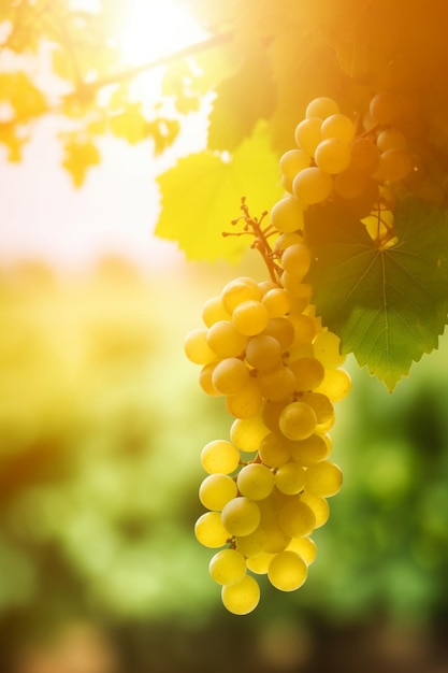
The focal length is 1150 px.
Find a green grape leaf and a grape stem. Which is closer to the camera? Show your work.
Green grape leaf: at (216, 198), depth ≈ 64.9 cm
Grape stem: at (259, 238), depth ≈ 50.2 cm
Comparison: 50.2 < 64.9
Answer: grape stem
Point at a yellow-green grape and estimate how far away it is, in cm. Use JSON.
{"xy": [241, 596], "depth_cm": 50.3}
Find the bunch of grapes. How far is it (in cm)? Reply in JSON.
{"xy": [269, 420], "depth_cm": 49.4}
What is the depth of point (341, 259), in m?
0.488
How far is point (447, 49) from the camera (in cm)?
49.3
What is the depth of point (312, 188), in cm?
48.5
